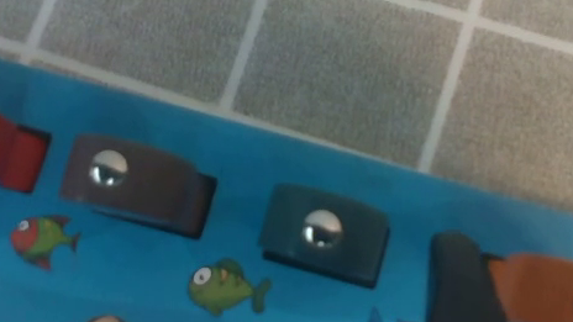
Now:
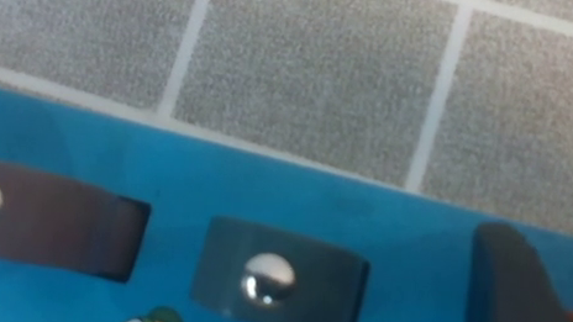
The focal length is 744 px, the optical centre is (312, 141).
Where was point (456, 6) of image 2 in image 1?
[461, 24]
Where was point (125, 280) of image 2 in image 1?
[197, 237]
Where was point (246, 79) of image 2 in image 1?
[291, 80]
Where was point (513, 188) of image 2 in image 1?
[504, 170]
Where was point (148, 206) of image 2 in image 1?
[215, 180]
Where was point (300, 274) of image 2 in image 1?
[345, 227]
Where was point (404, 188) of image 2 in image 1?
[417, 169]
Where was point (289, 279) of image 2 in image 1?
[337, 229]
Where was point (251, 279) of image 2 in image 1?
[309, 228]
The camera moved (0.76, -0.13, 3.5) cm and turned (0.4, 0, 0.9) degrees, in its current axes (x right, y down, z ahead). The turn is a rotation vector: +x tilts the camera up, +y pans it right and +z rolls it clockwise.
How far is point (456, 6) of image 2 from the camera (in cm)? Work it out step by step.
Match in image 1: (461, 24)
Lens distortion: small
Corrected for the turn = (461, 24) rotated by (-0.4, 0, -0.9) degrees = (459, 27)
Shift in y = 27 - 6 = 21 px
Pixels from centre = 27 - 141 = -114 px
Depth = (focal length * move down - pixels from centre * move ahead) / shift = (744 * (-0.13) - (-114) * 3.5) / 21 = (-96.72 - (-399)) / 21 = 302.28 / 21 = 14.4 cm
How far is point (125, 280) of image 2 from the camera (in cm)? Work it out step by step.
Match in image 1: (197, 237)
Lens distortion: small
Corrected for the turn = (197, 237) rotated by (-0.4, 0, -0.9) degrees = (198, 244)
Shift in x = 198 - 125 = 73 px
Pixels from centre = 198 - 312 = -114 px
Depth = (focal length * move right - pixels from centre * move ahead) / shift = (744 * 0.76 - (-114) * 3.5) / 73 = (565.44 - (-399)) / 73 = 964.44 / 73 = 13.2 cm
